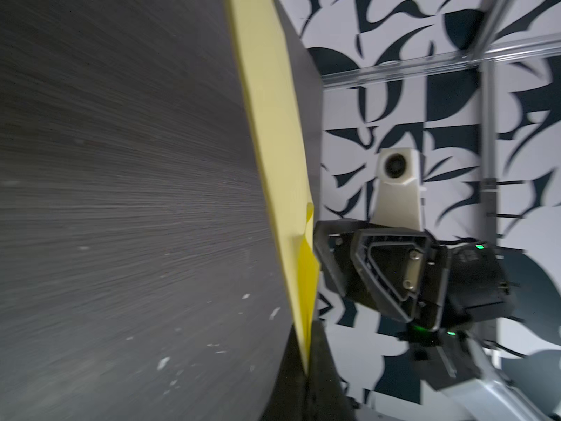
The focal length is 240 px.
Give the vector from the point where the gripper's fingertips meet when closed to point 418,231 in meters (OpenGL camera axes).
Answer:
(0.098, 0.033, -0.076)

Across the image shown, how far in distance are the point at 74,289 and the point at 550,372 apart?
0.933 metres

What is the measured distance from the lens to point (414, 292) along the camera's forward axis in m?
0.167

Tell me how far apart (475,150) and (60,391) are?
2.792ft

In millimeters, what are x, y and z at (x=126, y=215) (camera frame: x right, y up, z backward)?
(-128, -3, -211)

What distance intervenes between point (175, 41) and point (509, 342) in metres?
0.900

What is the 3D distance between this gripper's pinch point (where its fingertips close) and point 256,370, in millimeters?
383

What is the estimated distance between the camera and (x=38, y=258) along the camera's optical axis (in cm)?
16.5

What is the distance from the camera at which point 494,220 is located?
22.62 inches

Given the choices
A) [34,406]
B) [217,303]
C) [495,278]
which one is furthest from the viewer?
[217,303]

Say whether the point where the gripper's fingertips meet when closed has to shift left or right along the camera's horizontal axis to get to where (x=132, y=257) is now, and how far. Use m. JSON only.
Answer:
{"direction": "left", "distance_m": 0.135}

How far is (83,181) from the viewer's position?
18.3cm

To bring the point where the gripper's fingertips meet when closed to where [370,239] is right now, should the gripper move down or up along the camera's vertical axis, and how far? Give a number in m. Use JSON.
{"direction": "up", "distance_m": 0.030}

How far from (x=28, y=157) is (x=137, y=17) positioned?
0.465 feet

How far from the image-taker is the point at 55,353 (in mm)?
175

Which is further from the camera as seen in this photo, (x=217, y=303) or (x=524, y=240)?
(x=524, y=240)

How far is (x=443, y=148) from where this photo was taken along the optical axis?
24.76 inches

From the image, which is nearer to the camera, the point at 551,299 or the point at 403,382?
the point at 551,299

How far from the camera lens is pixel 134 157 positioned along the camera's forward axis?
0.705ft

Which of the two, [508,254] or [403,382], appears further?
[403,382]

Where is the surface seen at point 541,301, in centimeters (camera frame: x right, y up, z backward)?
(65.5, -21.4, -53.4)

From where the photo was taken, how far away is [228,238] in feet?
1.104

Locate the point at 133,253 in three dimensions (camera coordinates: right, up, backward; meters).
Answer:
(-0.126, -0.034, -0.218)

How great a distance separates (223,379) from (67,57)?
36.0 centimetres

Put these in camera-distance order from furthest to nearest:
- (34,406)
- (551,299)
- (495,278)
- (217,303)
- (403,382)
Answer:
(403,382), (551,299), (217,303), (495,278), (34,406)

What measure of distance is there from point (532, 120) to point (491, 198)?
0.688 feet

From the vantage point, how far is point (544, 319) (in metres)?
0.532
